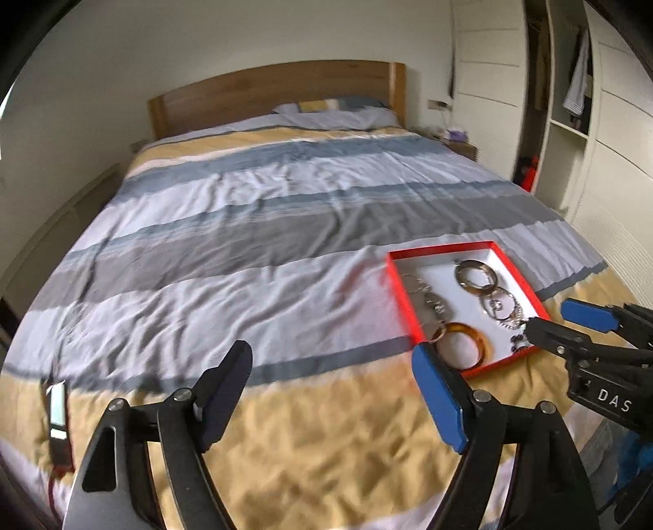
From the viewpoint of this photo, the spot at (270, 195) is 0.61 m away.
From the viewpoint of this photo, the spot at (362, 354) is 0.28 m away.
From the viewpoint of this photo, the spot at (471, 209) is 0.53 m away.
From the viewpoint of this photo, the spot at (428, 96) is 1.52 m away.
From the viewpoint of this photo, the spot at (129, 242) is 0.49 m away.
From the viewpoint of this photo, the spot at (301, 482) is 0.17 m away.
